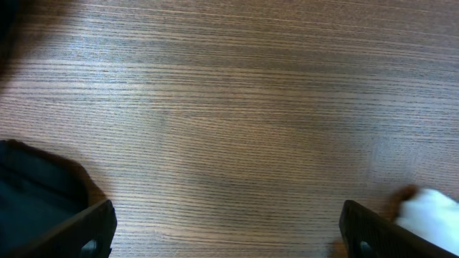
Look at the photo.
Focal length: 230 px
What's the fingertip-to-target distance if the target is the white garment at [429, 212]? around 19.9 cm
